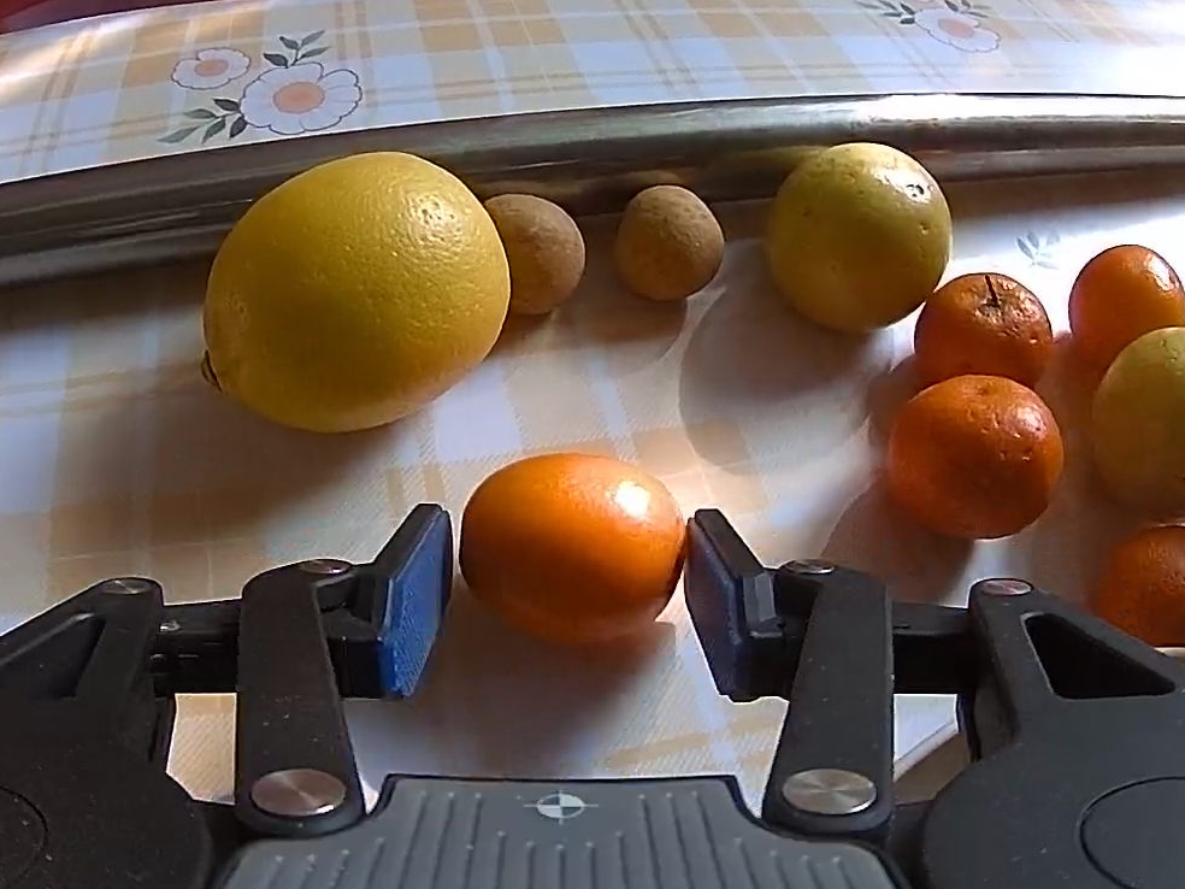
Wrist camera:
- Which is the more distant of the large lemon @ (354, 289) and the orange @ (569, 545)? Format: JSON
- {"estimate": "large lemon"}
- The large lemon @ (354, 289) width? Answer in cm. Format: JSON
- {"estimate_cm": 6}
